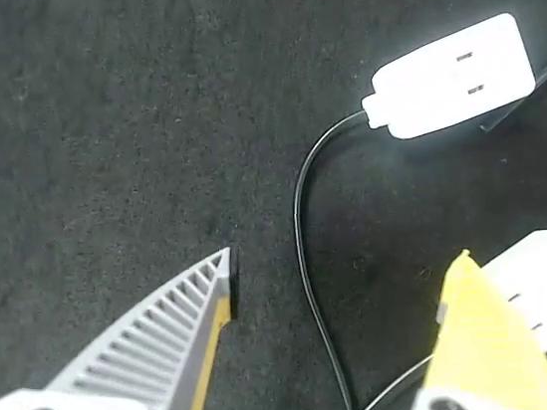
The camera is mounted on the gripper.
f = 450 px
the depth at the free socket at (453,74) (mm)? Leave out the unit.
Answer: 158
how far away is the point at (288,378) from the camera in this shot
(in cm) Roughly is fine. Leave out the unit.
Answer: 17
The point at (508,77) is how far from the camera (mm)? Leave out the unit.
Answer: 157
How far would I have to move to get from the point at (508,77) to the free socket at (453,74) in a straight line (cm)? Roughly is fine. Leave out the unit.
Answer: 2
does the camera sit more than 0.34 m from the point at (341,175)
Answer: no
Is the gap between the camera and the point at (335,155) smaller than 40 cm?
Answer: yes
